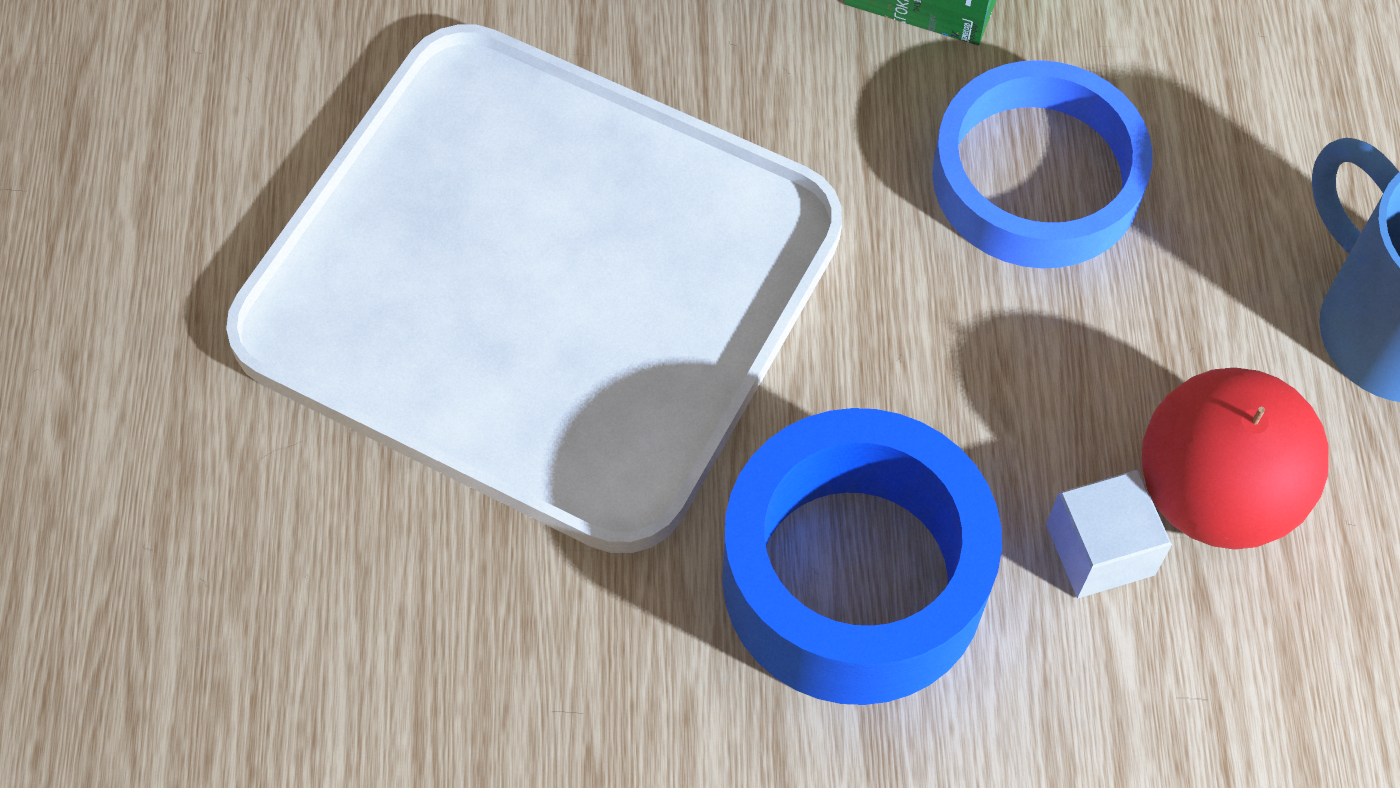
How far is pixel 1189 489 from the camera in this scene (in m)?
0.80

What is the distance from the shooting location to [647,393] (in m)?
0.87

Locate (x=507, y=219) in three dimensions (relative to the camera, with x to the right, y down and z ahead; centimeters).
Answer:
(-8.4, -7.6, 91.0)

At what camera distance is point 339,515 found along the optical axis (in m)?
0.85

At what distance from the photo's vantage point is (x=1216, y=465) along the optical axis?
0.80 metres

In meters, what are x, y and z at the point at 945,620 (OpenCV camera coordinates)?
(0.092, 0.085, 0.780)

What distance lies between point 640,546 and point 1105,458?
0.647 ft

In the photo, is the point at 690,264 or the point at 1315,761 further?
the point at 690,264

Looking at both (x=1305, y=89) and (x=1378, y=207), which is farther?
(x=1305, y=89)

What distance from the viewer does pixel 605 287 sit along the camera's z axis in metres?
0.90

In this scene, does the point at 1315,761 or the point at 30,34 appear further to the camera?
the point at 30,34

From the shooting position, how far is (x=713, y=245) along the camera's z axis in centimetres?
90.5

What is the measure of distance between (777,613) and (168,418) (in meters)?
0.28

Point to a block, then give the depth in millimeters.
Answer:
(1108, 533), 812 millimeters

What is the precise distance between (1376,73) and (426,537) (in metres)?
0.48

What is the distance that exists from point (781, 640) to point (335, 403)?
0.22 m

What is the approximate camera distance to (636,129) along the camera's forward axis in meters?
0.93

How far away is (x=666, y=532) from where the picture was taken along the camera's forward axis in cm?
84.1
